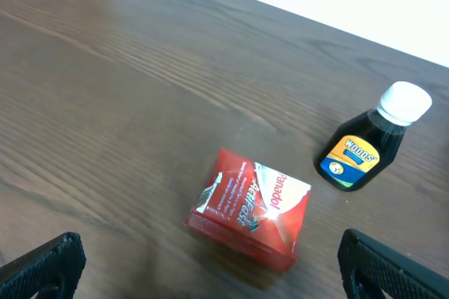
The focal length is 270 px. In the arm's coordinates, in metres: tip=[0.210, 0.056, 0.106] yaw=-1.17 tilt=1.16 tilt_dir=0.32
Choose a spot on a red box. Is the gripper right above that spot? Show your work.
Red box: pixel (248, 211)
Spot straight below the gripper: below the image
Offset right in the image ≈ 0.050 m
Offset up in the image ≈ 0.060 m
Image right, in the arm's axes = (cos(yaw), sin(yaw)) = (cos(-1.17), sin(-1.17)) = (0.390, -0.921)
Image up, in the arm's axes = (-sin(yaw), cos(yaw)) = (0.921, 0.390)
Move = offset right × image right + offset up × image up = 0.050 × (0.390, -0.921) + 0.060 × (0.921, 0.390) = (0.075, -0.023) m
Target = tip + move = (0.210, 0.056) + (0.075, -0.023) = (0.285, 0.033) m
Distance to move = √(0.075² + (-0.023)²) = 0.078 m
Lined up (within 0.02 m)? 0.078 ≥ 0.02, so no
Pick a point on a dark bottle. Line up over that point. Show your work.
Dark bottle: pixel (358, 153)
Spot straight below the gripper: below the image
Offset right in the image ≈ 0.148 m
Offset up in the image ≈ 0.114 m
Image right, in the arm's axes = (cos(yaw), sin(yaw)) = (cos(-1.17), sin(-1.17)) = (0.390, -0.921)
Image up, in the arm's axes = (-sin(yaw), cos(yaw)) = (0.921, 0.390)
Move = offset right × image right + offset up × image up = 0.148 × (0.390, -0.921) + 0.114 × (0.921, 0.390) = (0.163, -0.092) m
Target = tip + move = (0.210, 0.056) + (0.163, -0.092) = (0.373, -0.036) m
Distance to move = √(0.163² + (-0.092)²) = 0.187 m
Lined up before the move (within 0.02 m)? 0.187 ≥ 0.02, so no
